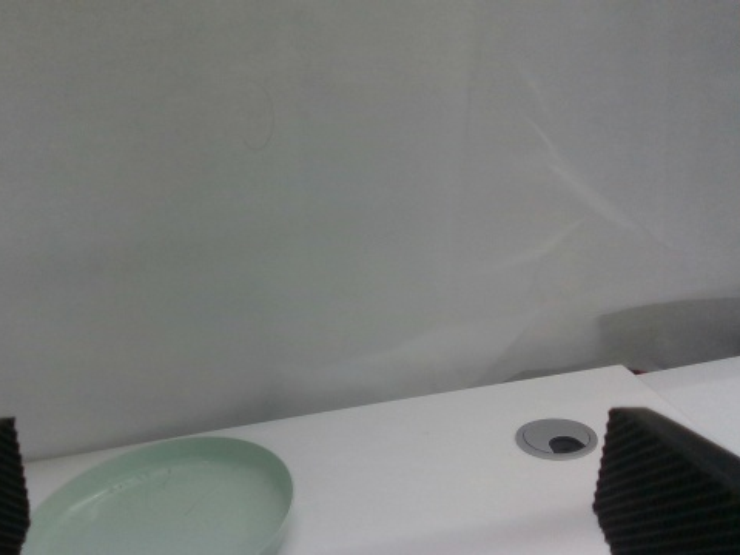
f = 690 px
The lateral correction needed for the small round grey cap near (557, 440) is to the right.
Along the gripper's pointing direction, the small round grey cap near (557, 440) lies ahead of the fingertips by 34.0 cm.
